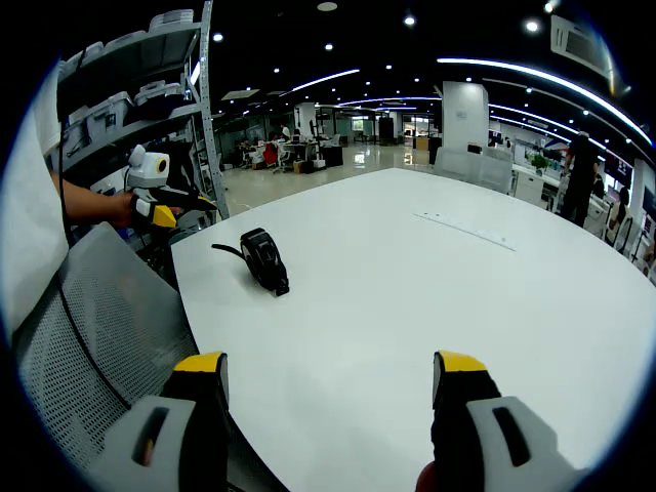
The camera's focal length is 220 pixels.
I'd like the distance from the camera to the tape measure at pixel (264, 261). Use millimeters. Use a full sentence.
The tape measure at pixel (264, 261) appears at a camera distance of 322 mm.
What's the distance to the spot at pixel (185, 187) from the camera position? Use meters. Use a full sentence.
The spot at pixel (185, 187) appears at a camera distance of 0.921 m.
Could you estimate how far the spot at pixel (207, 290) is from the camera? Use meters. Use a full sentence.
Measured from the camera, the spot at pixel (207, 290) is 0.346 m away.
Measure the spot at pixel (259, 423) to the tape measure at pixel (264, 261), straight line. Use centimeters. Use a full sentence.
The direct distance between the spot at pixel (259, 423) and the tape measure at pixel (264, 261) works out to 22.9 cm.
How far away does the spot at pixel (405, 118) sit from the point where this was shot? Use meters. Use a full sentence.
Relative to the camera, the spot at pixel (405, 118) sits at a depth of 5.235 m.
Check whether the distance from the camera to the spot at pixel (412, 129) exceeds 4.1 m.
Yep
